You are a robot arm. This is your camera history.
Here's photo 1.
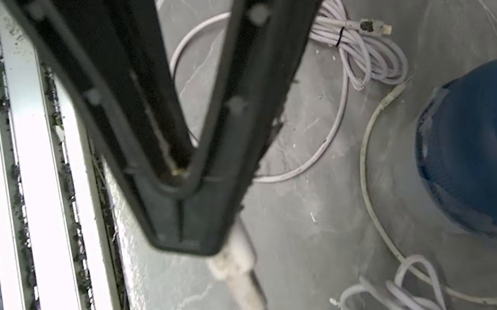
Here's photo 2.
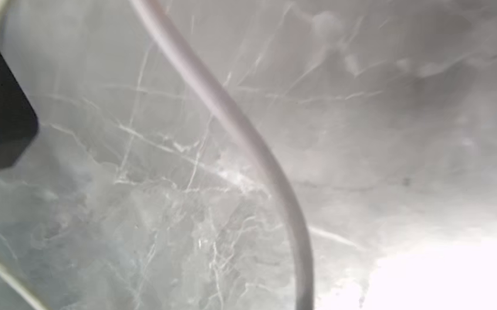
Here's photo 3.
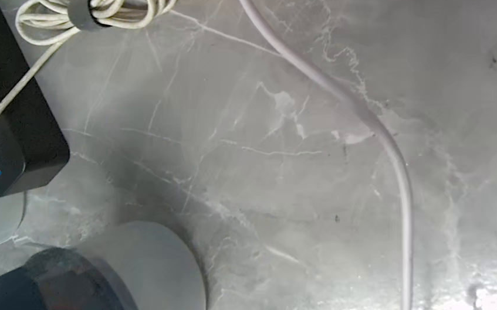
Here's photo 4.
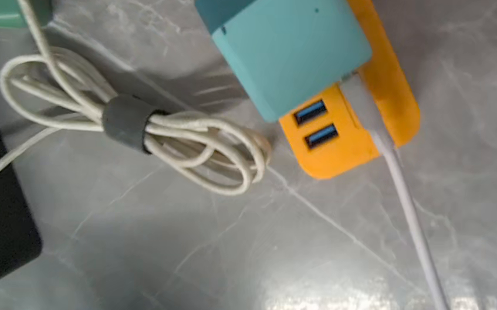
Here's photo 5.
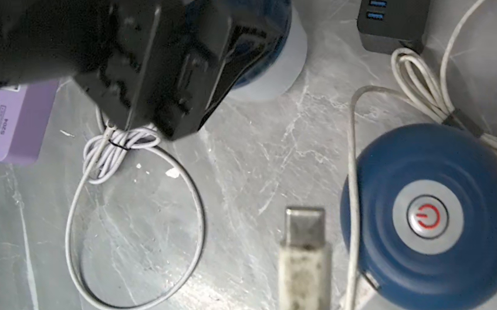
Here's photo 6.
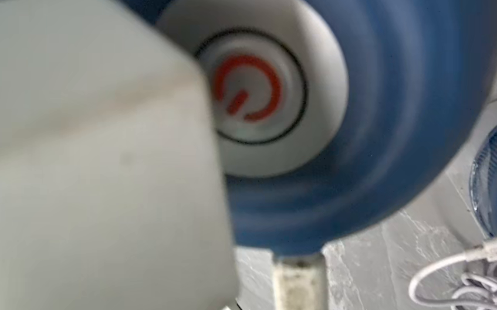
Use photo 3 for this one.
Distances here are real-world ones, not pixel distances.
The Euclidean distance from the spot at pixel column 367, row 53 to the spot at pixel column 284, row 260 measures 0.113 m.
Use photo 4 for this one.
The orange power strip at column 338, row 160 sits 0.147 m from the camera.
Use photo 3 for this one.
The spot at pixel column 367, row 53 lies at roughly 0.177 m from the camera.
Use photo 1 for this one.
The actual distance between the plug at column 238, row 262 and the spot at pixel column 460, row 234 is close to 0.244 m.
